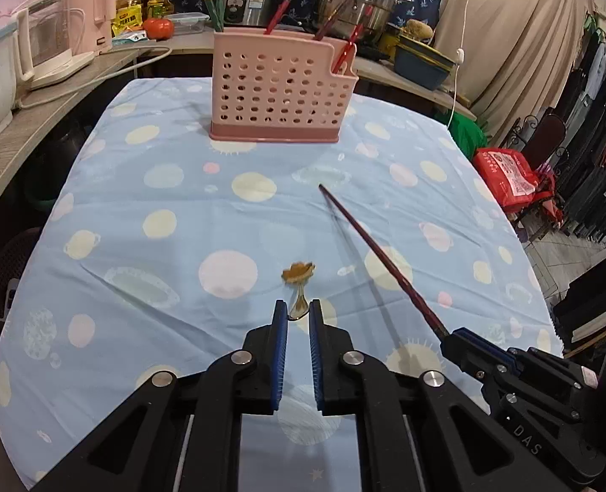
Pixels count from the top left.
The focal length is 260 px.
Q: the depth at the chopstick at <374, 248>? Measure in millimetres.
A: 253 millimetres
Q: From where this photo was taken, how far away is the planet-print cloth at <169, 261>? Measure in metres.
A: 0.203 metres
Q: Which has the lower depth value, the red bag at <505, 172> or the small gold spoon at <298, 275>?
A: the small gold spoon
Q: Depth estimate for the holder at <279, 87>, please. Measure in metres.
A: 0.268 metres
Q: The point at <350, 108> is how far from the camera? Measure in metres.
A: 0.449 metres
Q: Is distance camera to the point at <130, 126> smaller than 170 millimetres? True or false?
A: false
